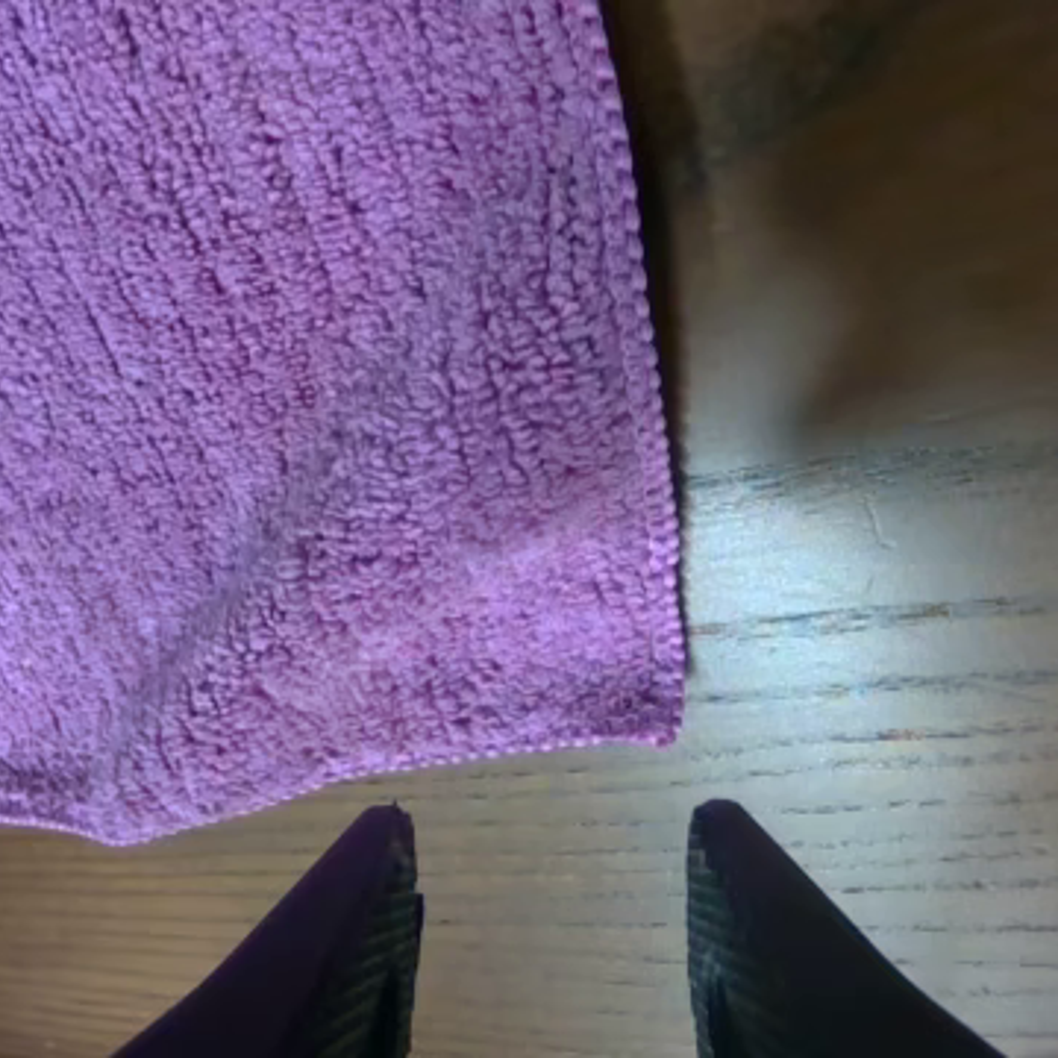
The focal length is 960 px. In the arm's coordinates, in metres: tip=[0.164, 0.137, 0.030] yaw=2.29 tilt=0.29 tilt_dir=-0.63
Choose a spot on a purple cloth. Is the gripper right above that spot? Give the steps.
Purple cloth: at (142, 489)
Going straight down, the gripper lands at: (629, 636)
Error right in the image ≈ -0.078 m
Error up in the image ≈ 0.011 m
Image right, in the arm's axes = (cos(yaw), sin(yaw)) = (cos(2.29), sin(2.29)) = (-0.659, 0.752)
Image up, in the arm's axes = (-sin(yaw), cos(yaw)) = (-0.752, -0.659)
Move = error right * image right + error up * image up = -0.078 * (-0.659, 0.752) + 0.011 * (-0.752, -0.659) = (0.043, -0.066) m
Target = tip + move = (0.164, 0.137) + (0.043, -0.066) = (0.207, 0.071) m
Length of the move = sqrt(0.043^2 + (-0.066)^2) = 0.079 m
Lined up (within 0.02 m)? 0.079 >= 0.02, so no
